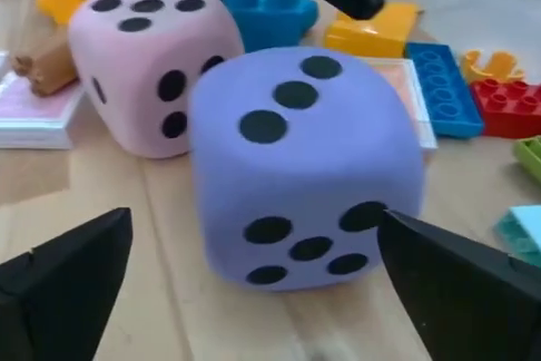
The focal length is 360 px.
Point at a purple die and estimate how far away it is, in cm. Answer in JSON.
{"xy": [307, 156], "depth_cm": 11.1}
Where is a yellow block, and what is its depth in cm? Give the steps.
Pixel: (372, 38)
Edge pixels: (326, 30), (411, 30)
Span in the image = 411 - 326 = 85 px
Actual span ≈ 5.9 cm
Depth = focal length * actual span / span in the image = 360 * 5.9 / 85 = 25.0 cm
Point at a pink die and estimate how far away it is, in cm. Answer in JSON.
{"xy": [154, 31], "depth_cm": 17.5}
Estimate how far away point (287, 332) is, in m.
0.151
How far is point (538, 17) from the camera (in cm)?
32.1
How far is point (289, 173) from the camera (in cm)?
11.0
